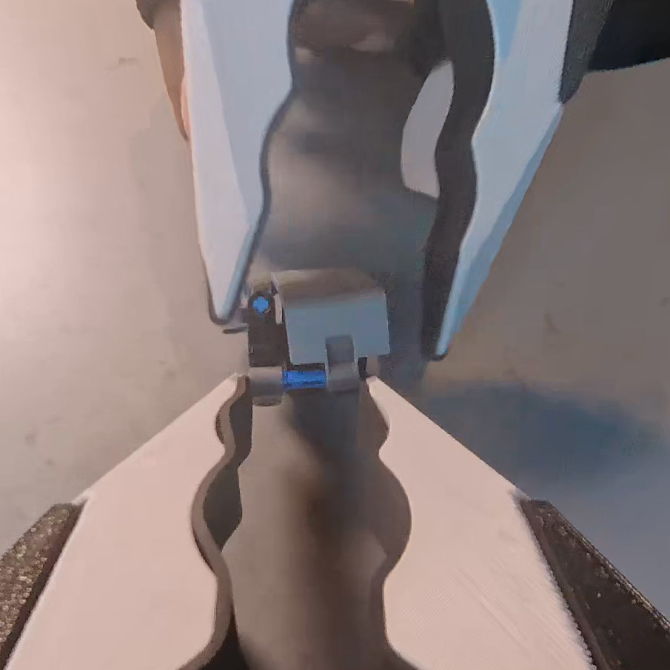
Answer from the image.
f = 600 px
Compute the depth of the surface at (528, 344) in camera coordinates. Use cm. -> Its depth is about 19.2 cm.
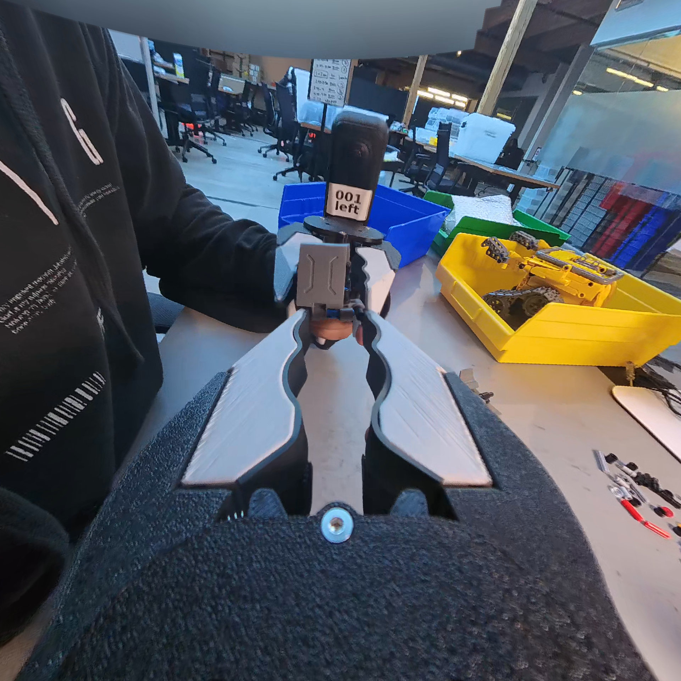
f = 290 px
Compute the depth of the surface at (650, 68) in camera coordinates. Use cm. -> Its depth is about 374.4 cm.
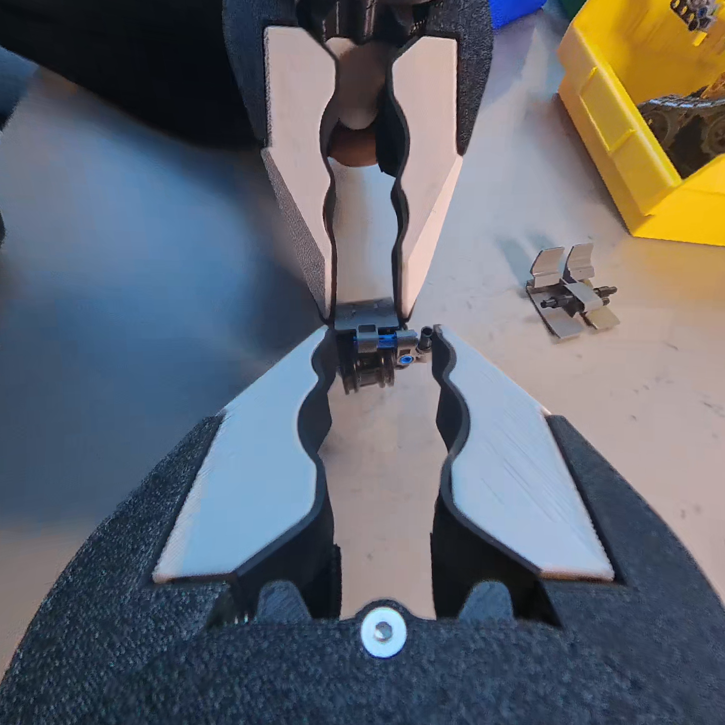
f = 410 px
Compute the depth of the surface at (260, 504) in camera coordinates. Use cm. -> Its depth is about 7.3 cm.
